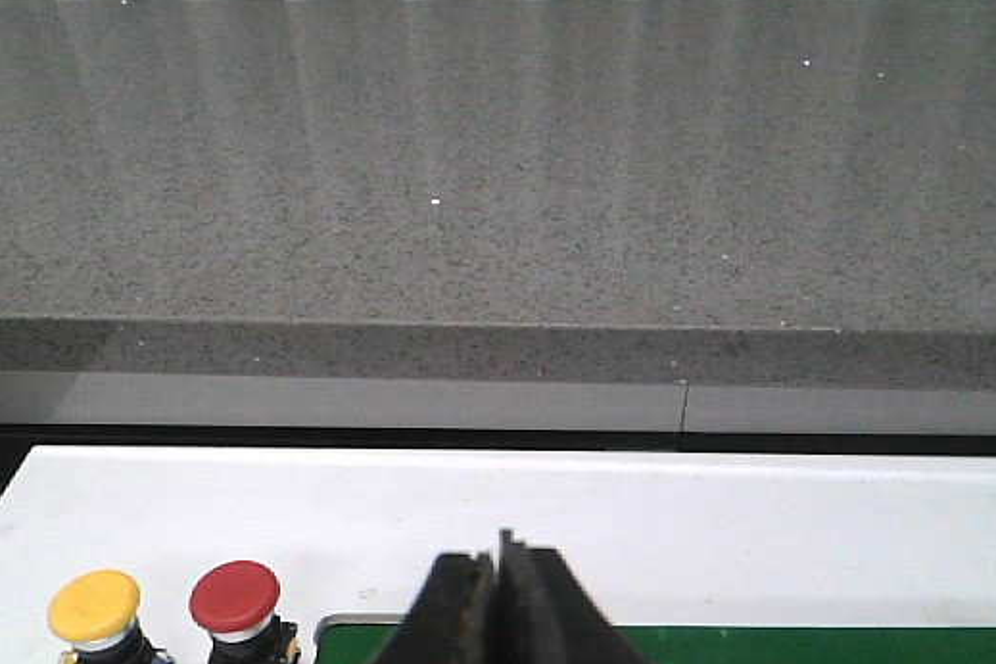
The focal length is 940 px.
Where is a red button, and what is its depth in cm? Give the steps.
Location: (235, 595)
Opposite edges: (192, 596), (279, 596)
Apparent size = 279 - 192 = 87 px
Physical size ≈ 3.8 cm
Depth = focal length × physical size / apparent size = 940 × 3.8 / 87 = 41.1 cm
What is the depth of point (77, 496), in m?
0.57
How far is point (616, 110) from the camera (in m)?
0.78
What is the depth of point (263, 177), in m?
0.69
